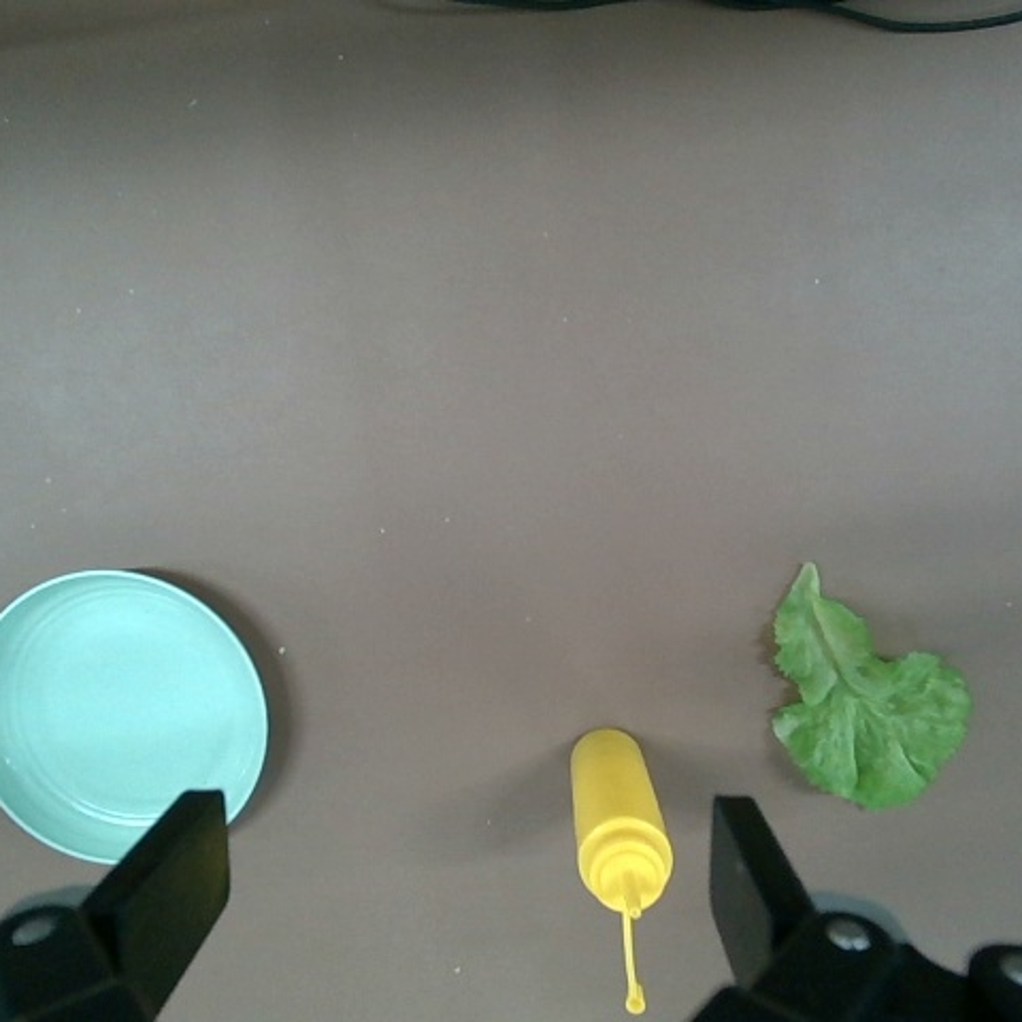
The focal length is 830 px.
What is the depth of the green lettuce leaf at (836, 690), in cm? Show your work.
Actual size ≈ 13.6 cm
Edges: (778, 647), (938, 767)
Size in the image = √((938 − 778)² + (767 − 647)²) = 200 px
Depth = focal length × actual size ÷ size in the image = 830 × 13.6 ÷ 200 = 56.4 cm
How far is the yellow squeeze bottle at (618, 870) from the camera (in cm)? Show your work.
Actual size ≈ 4.6 cm
Edges: (584, 881), (672, 855)
Size in the image = √((672 − 584)² + (881 − 855)²) = 92 px
Depth = focal length × actual size ÷ size in the image = 830 × 4.6 ÷ 92 = 41.5 cm
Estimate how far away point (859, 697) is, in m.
0.53
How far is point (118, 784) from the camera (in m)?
0.55
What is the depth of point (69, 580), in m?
0.52
